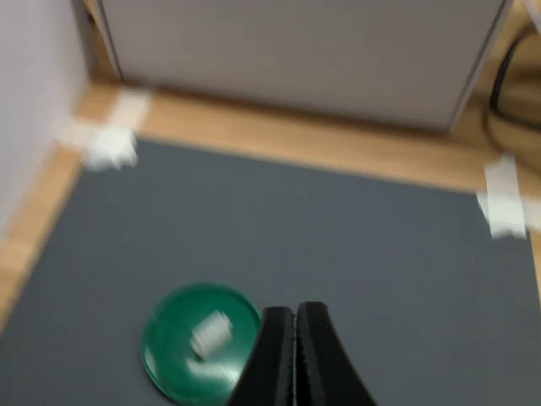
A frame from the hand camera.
Okay, the white terminal at (210, 331) versus the spot at pixel (57, 140): which one's closer to the camera?
The white terminal at (210, 331).
Okay, the spot at pixel (140, 300) versus the spot at pixel (172, 140): which one's closer to the camera?
The spot at pixel (140, 300).
Range to the spot at pixel (35, 283), in centimetres?
40 centimetres.
